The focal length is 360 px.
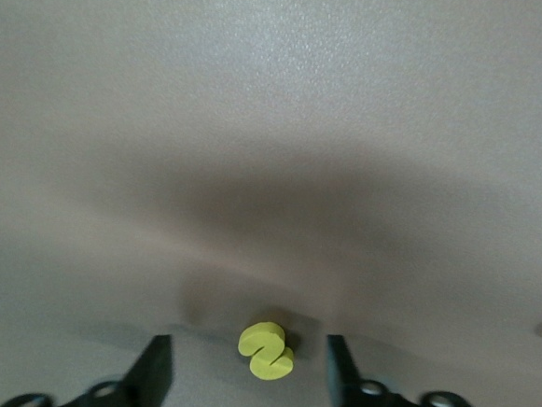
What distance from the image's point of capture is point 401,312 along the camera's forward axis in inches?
5.96

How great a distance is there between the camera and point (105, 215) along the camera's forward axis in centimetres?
14.7

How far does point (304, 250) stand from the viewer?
14.7 cm

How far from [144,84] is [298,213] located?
75 mm

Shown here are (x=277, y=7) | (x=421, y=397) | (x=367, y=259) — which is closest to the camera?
(x=421, y=397)

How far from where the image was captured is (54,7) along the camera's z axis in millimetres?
129

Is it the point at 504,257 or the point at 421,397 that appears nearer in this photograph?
the point at 421,397

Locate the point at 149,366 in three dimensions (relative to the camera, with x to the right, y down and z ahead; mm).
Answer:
(-44, 59, 128)

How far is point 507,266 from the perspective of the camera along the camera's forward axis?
0.473ft

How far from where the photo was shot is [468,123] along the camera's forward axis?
5.19 inches

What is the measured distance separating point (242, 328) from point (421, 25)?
0.447ft

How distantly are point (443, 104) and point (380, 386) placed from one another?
9.9cm

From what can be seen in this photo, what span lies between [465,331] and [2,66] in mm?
212

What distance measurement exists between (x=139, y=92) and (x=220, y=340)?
108 millimetres

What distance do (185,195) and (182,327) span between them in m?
0.060

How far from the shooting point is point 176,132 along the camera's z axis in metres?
0.138

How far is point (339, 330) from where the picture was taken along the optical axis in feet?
0.509

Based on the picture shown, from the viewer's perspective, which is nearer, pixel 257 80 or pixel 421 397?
pixel 421 397

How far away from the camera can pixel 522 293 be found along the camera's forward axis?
147 mm

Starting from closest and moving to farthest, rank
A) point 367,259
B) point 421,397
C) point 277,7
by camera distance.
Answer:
point 421,397, point 277,7, point 367,259

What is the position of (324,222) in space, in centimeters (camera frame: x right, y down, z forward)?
(2.1, 0.8, 14.3)

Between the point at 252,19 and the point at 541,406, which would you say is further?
the point at 541,406

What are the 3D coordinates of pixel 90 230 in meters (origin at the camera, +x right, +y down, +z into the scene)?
(-0.075, 0.011, 0.149)
